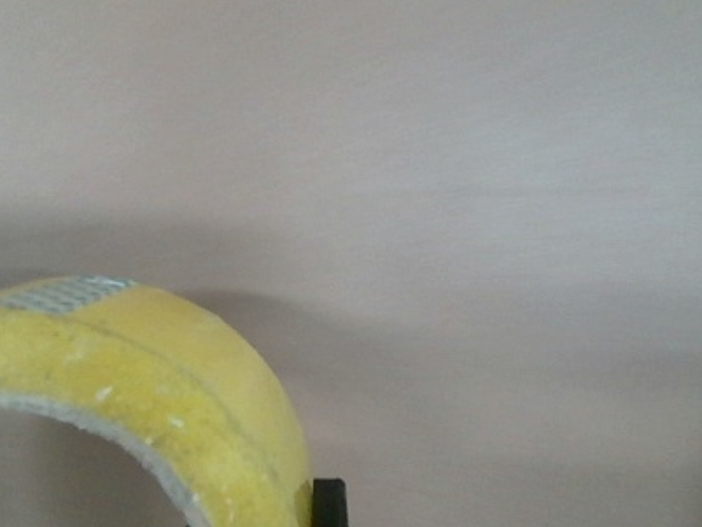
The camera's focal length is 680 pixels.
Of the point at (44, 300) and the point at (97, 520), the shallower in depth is the point at (44, 300).
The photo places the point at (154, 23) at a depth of 188 mm.
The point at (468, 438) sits 207 mm from the camera.
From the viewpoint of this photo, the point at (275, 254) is 197 mm away.
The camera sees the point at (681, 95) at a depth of 209 mm.
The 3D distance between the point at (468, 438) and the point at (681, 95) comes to 123 mm.
